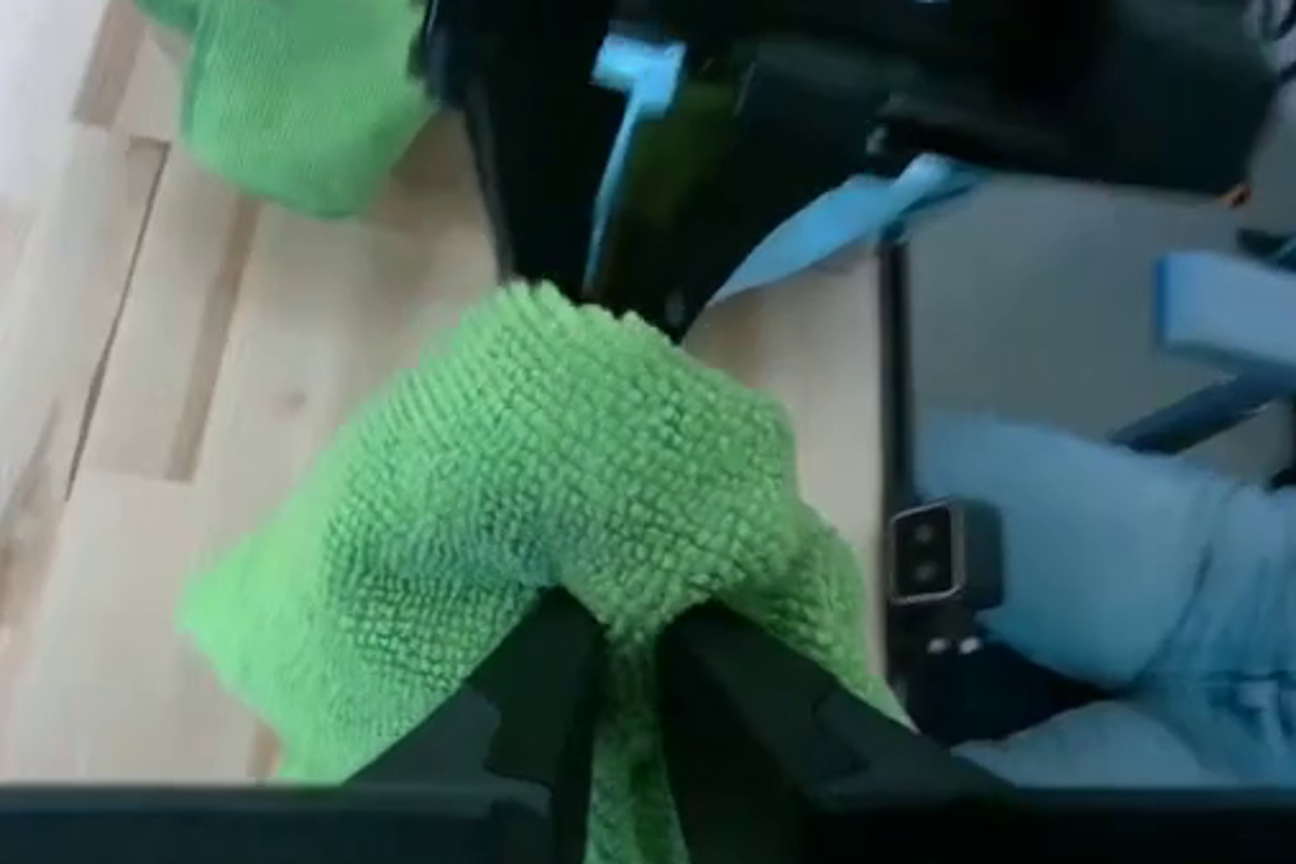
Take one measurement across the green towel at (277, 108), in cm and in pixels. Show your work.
Physical size ≈ 8.5 cm
Opposite edges: (185, 108), (430, 108)
Size in pixels = 430 - 185 = 245 px
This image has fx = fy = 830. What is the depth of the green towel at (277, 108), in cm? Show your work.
Distance = focal length × physical size / size in pixels = 830 × 8.5 / 245 = 28.8 cm
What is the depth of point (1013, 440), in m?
0.698
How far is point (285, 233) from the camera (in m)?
0.374
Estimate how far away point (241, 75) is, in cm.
27.0
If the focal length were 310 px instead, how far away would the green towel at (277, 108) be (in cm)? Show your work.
Distance = focal length × physical size / size in pixels = 310 × 8.5 / 245 = 10.8 cm
